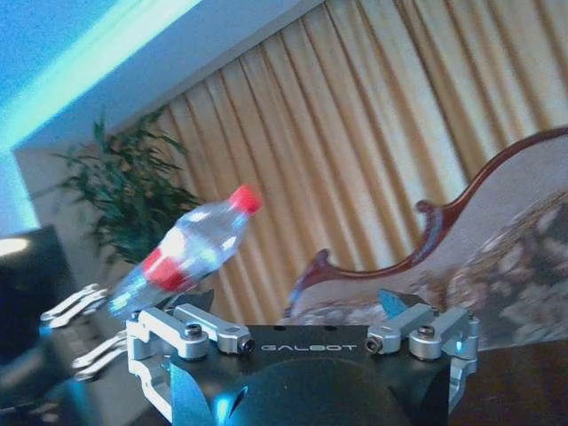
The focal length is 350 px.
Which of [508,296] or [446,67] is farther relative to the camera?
[446,67]

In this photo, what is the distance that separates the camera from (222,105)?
2629 millimetres

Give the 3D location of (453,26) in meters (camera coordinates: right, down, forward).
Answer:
(0.998, -1.088, 1.987)

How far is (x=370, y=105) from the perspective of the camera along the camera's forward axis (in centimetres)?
219.8

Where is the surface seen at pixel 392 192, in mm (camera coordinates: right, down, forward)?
(717, -143, 2209)

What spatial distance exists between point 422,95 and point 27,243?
8.506 ft

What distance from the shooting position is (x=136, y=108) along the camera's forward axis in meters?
2.634

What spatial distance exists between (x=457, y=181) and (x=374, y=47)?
968 mm

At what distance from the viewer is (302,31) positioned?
7.604 feet

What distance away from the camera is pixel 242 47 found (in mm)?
2390

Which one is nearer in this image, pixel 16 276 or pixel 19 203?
pixel 16 276

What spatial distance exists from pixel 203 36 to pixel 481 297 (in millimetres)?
1959

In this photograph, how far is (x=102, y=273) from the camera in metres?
2.699

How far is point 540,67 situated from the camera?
1.860m

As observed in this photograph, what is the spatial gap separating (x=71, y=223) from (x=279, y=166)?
65.32 inches

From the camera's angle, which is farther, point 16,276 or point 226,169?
point 226,169

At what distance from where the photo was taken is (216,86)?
263.2 cm
